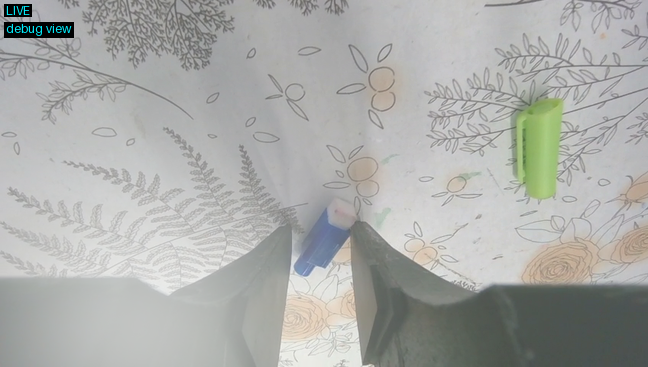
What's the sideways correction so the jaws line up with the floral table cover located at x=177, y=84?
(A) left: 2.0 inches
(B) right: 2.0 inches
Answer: A
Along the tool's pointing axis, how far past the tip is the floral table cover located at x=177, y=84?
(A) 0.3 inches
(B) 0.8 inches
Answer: B
